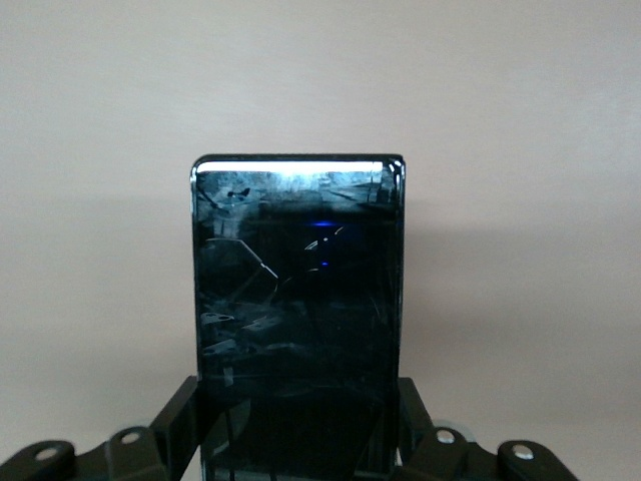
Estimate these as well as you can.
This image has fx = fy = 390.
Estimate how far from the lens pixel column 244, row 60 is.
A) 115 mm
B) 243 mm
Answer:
B
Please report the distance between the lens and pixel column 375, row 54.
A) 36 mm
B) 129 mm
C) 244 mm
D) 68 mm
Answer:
C
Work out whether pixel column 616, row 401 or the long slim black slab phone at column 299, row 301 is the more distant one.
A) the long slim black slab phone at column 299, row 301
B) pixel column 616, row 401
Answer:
B
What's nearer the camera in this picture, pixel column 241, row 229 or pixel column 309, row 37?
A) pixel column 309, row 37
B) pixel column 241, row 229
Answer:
B
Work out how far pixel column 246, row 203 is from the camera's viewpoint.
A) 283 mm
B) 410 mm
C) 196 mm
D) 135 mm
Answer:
D
